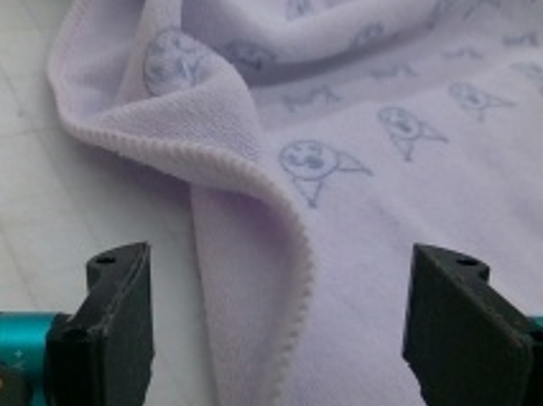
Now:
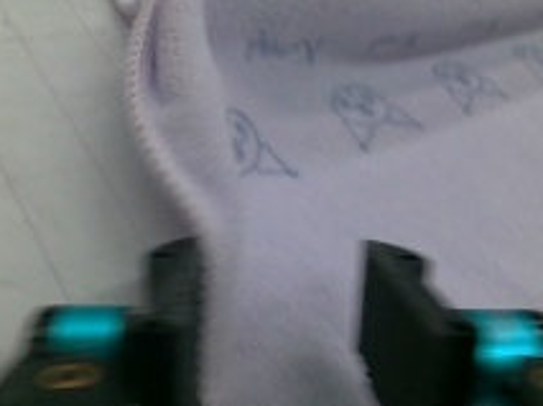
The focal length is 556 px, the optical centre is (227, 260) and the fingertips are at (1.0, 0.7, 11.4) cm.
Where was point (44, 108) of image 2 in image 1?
[58, 202]
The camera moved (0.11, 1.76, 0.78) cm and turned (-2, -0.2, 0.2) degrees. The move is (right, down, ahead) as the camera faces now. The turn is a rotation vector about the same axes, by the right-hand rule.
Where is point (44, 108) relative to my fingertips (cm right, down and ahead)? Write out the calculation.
Match in image 1: (58, 202)
Lens distortion: small
With the camera's turn undone = (58, 202) rotated by (2, 0.2, -0.2) degrees = (59, 183)
Shift in y = 183 - 108 = 75 px
Pixels from centre = 183 - 260 = -77 px
Depth = (focal length * move down - pixels from centre * move ahead) / shift = (556 * 1.76 - (-77) * 0.78) / 75 = (978.56 - (-60.06)) / 75 = 1038.62 / 75 = 13.8 cm
Right of the camera = (x - centre x) * depth / focal length = (44 - 227) * 13.8 / 556 = -4.5 cm
Down from the camera = (y - centre y) * depth / focal length = (108 - 260) * 13.8 / 556 = -3.8 cm
Offset = (right, down, depth) - fingertips = (-4.5, -3.8, 13.8) - (1.0, 0.7, 11.4) = (-5.5, -4.5, 2.4) cm
Would the fingertips close on that exact spot? no
